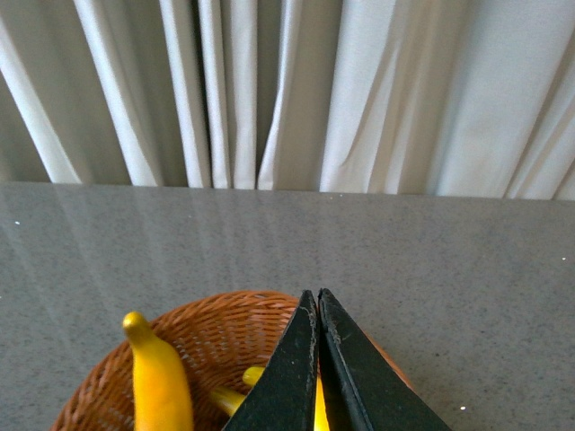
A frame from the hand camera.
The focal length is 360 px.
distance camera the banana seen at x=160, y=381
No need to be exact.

23 cm.

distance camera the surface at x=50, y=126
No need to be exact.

52 cm.

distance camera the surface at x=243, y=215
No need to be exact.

52 cm.

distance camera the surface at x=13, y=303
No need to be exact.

38 cm.

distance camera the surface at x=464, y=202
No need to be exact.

54 cm.

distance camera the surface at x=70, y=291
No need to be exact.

40 cm.

